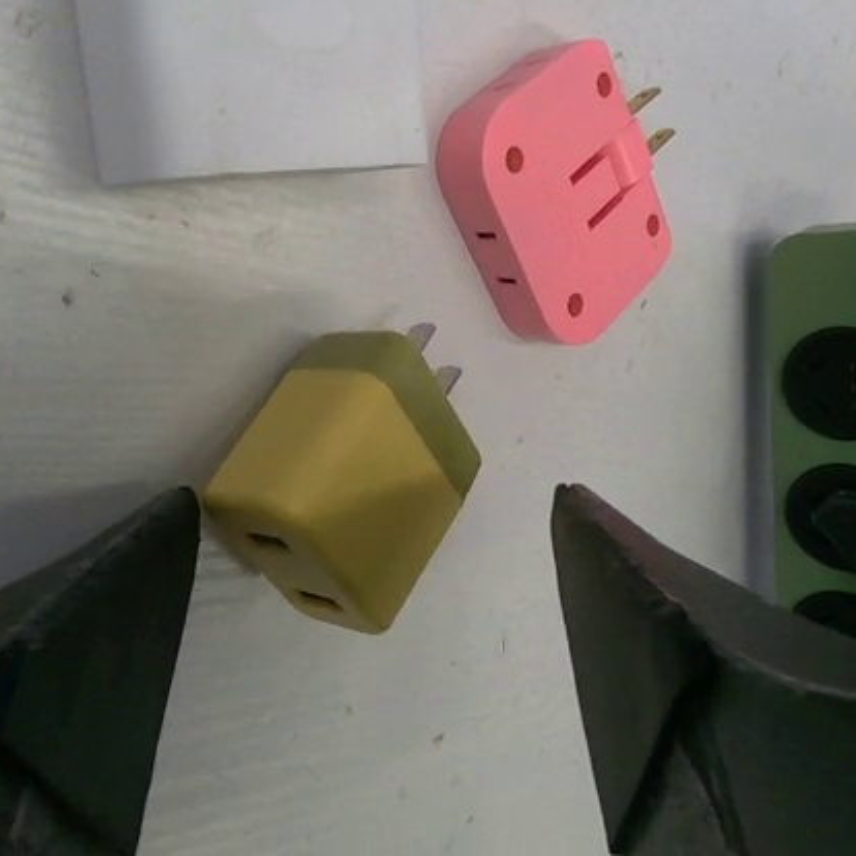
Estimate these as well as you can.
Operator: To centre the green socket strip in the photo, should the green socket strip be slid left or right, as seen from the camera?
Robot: left
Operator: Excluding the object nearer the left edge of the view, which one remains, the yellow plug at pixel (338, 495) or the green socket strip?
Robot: the green socket strip
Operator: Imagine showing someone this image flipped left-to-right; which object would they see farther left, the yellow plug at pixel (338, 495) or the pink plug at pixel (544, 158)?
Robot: the pink plug
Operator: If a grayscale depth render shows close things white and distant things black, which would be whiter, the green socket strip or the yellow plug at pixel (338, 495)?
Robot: the yellow plug
